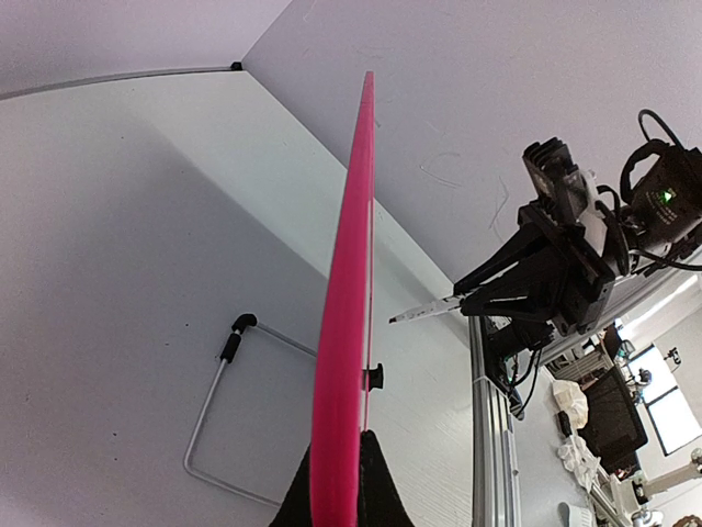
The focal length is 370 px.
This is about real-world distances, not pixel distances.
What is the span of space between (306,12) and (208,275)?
0.623 metres

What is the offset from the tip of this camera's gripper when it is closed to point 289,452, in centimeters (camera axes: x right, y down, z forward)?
(-4.1, 10.6, 18.1)

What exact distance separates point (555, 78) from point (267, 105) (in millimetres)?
568

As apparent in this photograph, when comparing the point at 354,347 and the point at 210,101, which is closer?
the point at 354,347

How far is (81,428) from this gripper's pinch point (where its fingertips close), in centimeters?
18.7

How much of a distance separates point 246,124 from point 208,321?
375 mm

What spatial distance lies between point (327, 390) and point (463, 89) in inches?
28.72

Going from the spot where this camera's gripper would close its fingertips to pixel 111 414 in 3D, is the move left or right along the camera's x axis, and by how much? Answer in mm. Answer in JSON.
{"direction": "left", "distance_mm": 148}

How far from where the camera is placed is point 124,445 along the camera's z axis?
18.9 centimetres

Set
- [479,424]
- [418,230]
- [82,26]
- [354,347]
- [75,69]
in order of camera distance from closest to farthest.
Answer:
[354,347]
[82,26]
[75,69]
[479,424]
[418,230]

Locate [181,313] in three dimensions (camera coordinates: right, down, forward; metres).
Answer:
(-0.131, 0.046, 0.287)

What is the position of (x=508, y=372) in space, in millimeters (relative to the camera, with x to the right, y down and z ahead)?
(339, 232, 676)

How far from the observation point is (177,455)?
0.211m

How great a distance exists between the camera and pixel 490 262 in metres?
0.261

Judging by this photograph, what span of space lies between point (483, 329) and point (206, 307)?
23.21 inches

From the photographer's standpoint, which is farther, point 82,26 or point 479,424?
point 479,424

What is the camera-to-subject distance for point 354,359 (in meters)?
0.062

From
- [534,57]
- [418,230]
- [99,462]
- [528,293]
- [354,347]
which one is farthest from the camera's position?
[418,230]

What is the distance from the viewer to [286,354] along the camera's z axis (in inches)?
13.47

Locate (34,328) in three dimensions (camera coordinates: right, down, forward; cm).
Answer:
(-20.2, 4.7, 18.6)

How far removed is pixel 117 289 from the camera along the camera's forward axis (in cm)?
25.4

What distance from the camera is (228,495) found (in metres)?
0.217

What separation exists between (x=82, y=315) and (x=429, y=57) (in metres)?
0.700

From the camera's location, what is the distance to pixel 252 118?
1.947 ft

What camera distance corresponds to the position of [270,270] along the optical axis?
39.8cm

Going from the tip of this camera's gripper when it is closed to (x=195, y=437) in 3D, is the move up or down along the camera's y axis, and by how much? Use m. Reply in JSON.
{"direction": "down", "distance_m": 0.074}

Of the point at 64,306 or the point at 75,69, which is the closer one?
the point at 64,306
